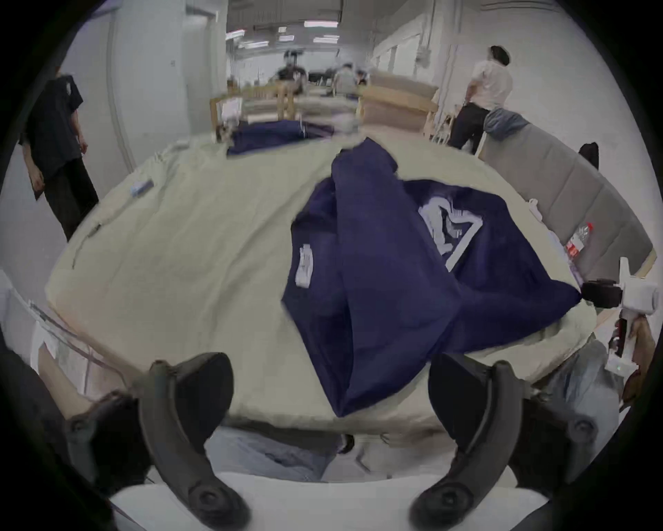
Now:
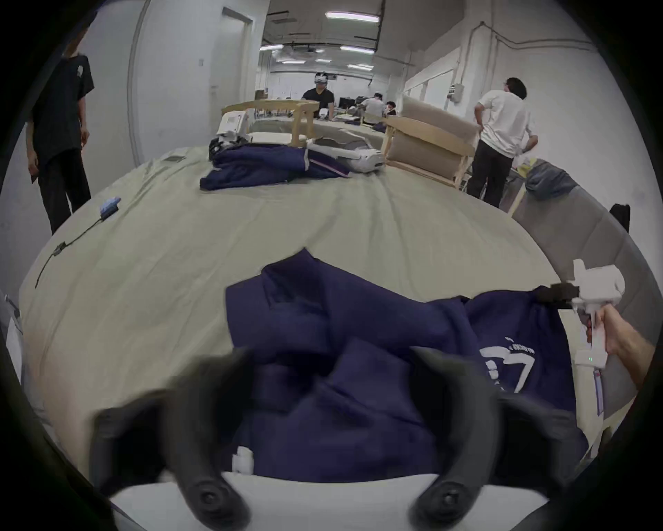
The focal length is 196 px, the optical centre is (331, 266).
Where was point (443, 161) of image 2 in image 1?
[412, 118]
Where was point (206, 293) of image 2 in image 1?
[264, 193]
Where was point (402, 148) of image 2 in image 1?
[374, 112]
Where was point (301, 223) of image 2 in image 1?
[308, 161]
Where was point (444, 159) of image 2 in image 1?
[412, 117]
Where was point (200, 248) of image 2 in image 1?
[250, 179]
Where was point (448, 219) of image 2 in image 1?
[410, 155]
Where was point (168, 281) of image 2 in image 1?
[235, 195]
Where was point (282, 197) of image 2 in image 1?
[291, 152]
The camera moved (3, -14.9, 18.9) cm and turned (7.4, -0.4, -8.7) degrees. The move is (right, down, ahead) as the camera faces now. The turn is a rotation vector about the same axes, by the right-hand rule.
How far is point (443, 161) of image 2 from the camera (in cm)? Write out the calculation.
In image 1: (412, 118)
Lens distortion: too large to triangulate
Depth by eye ~ 87.5 cm
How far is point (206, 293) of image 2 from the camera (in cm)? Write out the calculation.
In image 1: (264, 193)
Lens distortion: too large to triangulate
Depth by eye ~ 19.6 cm
